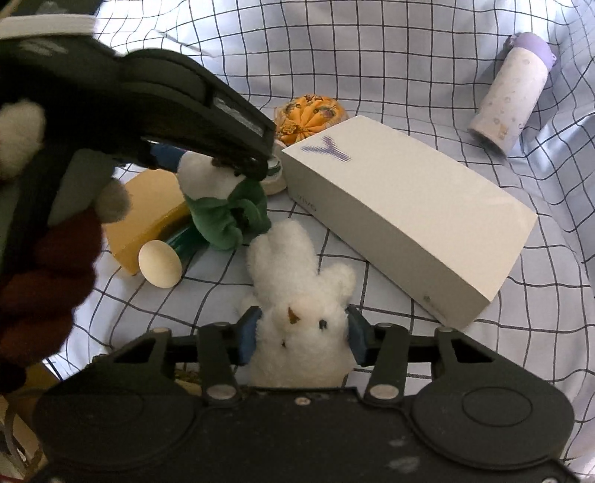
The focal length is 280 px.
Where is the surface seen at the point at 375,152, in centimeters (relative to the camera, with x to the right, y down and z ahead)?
(5.2, -6.9, 19.5)

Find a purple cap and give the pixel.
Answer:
(533, 51)

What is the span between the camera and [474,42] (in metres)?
0.243

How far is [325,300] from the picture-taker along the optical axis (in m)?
0.126

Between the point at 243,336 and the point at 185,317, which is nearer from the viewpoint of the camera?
the point at 243,336

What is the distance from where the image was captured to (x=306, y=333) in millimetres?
113

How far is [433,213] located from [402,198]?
0.071 feet

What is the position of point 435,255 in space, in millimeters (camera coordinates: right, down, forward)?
(69, 5, 136)

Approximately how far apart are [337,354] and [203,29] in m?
0.445

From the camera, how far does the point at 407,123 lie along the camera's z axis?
0.318m

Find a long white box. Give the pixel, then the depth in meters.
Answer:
(409,208), 0.158 meters

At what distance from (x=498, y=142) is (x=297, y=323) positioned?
0.298 m

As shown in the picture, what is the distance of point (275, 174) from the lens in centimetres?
22.5

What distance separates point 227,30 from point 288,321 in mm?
412

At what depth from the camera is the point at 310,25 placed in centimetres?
29.5

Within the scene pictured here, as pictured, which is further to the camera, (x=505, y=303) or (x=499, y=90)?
(x=499, y=90)

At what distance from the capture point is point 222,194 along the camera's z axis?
16.4cm

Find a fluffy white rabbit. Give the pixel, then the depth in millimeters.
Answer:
(301, 297), 125 millimeters

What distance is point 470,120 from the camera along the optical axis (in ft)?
1.020

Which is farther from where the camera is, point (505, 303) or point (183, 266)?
point (183, 266)
